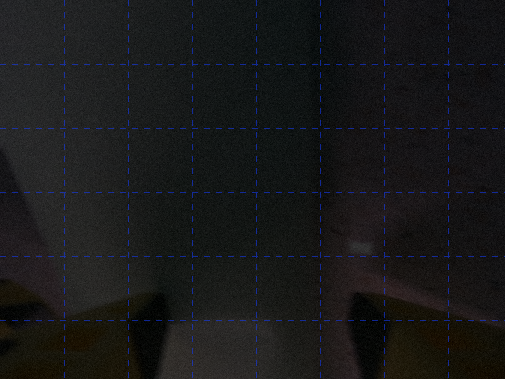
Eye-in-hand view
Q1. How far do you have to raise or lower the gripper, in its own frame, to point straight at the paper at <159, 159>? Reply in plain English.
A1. In the gripper frame, the vertical correction needed to align with the paper at <159, 159> is 0.040 metres up.

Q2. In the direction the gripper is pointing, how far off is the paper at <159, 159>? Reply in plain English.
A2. The approach-axis offset between the TCP and the paper at <159, 159> is 0.021 metres.

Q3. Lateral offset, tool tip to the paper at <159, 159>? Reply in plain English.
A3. The lateral move that lines the hand up with the paper at <159, 159> is 0.031 metres to the left.

